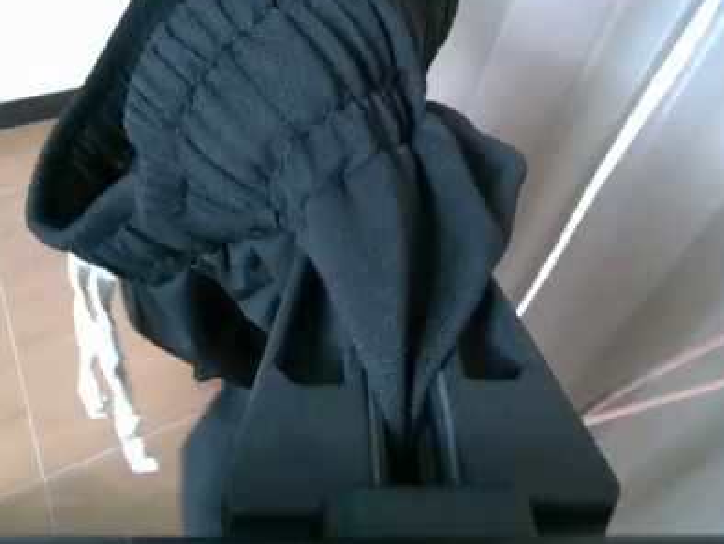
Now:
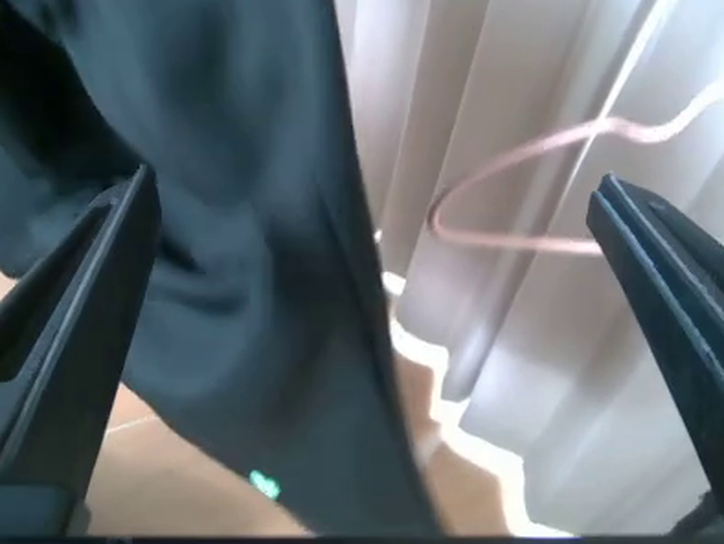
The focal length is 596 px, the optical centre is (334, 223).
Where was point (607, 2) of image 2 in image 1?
[619, 45]
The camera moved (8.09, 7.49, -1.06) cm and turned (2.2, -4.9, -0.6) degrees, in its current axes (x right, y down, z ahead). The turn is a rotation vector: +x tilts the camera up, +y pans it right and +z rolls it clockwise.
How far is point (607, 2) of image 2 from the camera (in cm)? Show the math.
In image 1: (619, 45)
Lens distortion: small
Without the rotation = (619, 45) rotated by (-2.2, 4.9, 0.6) degrees = (683, 65)
Parallax in x = 683 − 607 = 76 px
Pixels from centre = 683 − 334 = 349 px
Depth = (focal length × move right − pixels from centre × move ahead) ÷ parallax = (596 × 8.09 − 349 × (-1.06)) ÷ 76 = (4821.64 − (-369.94)) ÷ 76 = 5191.58 ÷ 76 = 68.3 cm
